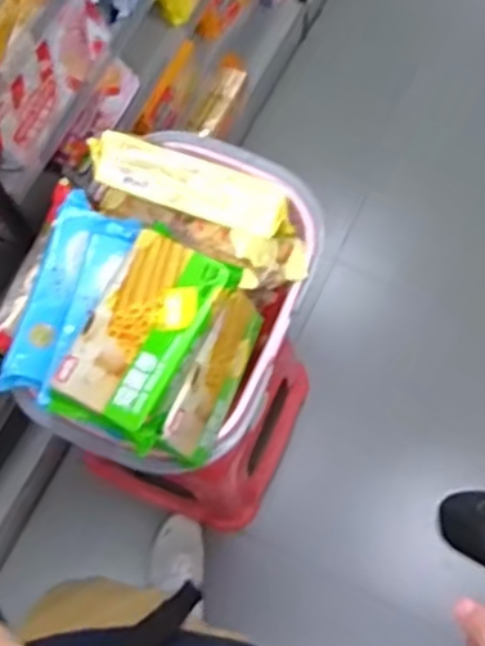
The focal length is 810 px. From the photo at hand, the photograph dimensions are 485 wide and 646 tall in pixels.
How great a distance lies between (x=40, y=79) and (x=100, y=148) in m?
0.127

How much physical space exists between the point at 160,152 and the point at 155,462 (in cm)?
35.8

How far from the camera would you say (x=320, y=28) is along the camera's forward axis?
6.401ft

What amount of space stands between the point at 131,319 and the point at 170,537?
31.71 inches

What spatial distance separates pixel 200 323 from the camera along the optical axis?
0.826 meters

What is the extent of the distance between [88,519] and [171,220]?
2.794 feet

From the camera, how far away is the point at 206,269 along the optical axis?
0.835 metres

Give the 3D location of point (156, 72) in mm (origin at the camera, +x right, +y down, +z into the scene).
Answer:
(-136, -397, 1260)

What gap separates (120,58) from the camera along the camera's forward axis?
117.4 centimetres

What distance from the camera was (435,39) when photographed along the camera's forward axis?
2.242 m

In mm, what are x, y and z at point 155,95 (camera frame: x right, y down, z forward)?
(-142, -371, 1300)

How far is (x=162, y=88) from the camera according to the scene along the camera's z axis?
1311mm

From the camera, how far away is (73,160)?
115.7cm

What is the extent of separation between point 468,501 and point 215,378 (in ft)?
1.337

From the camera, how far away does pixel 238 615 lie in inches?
88.03

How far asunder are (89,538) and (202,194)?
0.914 meters

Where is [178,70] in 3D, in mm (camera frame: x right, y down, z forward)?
(-107, -423, 1326)

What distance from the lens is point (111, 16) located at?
1071 mm
